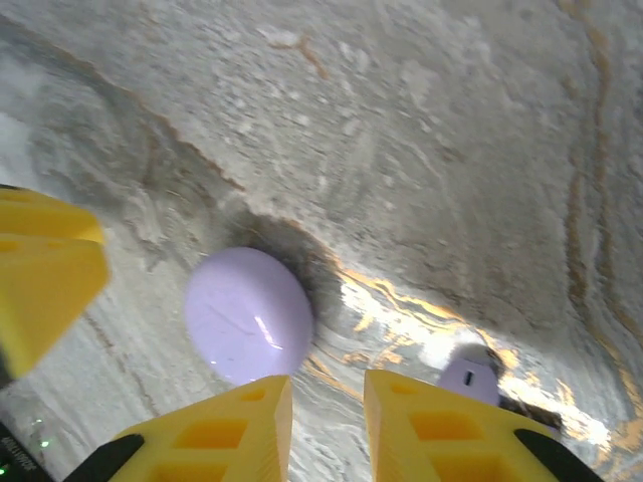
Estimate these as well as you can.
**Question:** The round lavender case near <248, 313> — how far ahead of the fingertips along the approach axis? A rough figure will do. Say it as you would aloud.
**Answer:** One inch.

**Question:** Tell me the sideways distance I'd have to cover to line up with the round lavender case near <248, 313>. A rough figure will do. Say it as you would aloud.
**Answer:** One inch left.

